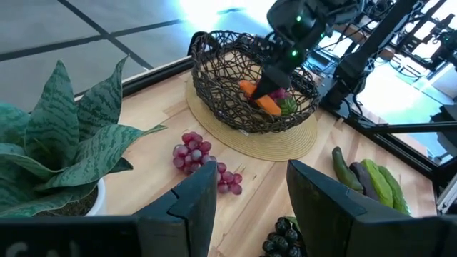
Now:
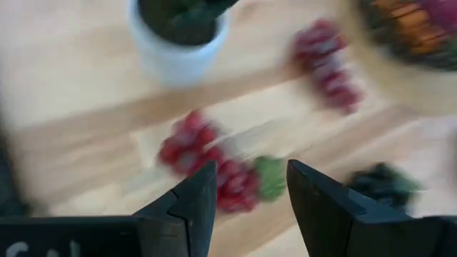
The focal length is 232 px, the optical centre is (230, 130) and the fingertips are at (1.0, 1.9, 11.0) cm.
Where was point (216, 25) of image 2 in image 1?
[97, 190]
